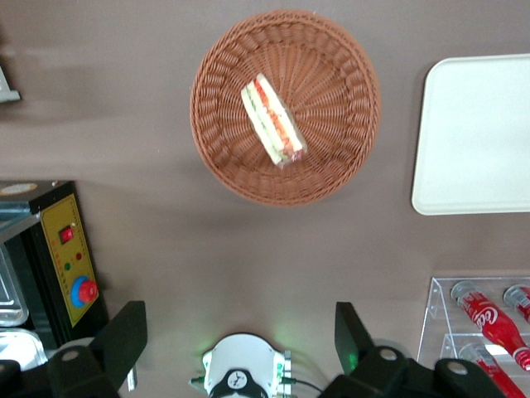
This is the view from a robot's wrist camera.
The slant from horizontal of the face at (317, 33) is 67 degrees.
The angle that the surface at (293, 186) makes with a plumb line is 38 degrees.
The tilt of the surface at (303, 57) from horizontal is 3 degrees.
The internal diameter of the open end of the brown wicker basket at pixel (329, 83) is 0.274 m.
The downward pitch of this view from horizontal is 70 degrees.
